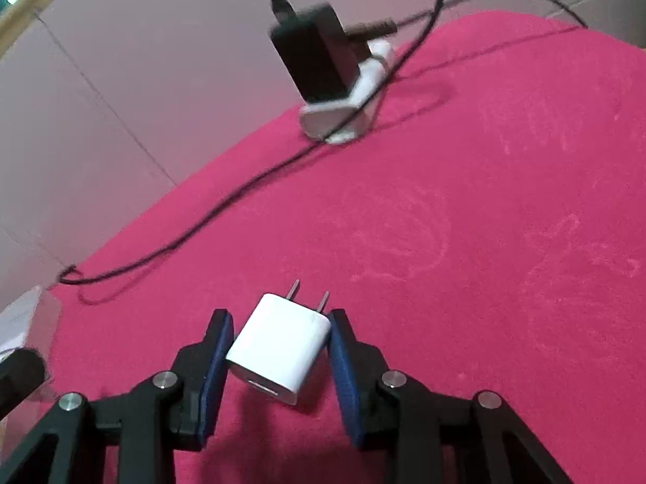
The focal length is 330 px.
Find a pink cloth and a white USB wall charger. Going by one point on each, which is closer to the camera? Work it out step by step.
Pink cloth: at (494, 246), depth ≈ 12.4 cm
White USB wall charger: at (282, 349), depth ≈ 9.8 cm
Comparison: 9.8 < 12.4
Closer: white USB wall charger
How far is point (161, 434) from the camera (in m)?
0.06
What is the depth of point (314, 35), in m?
0.18
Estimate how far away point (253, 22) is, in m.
0.26
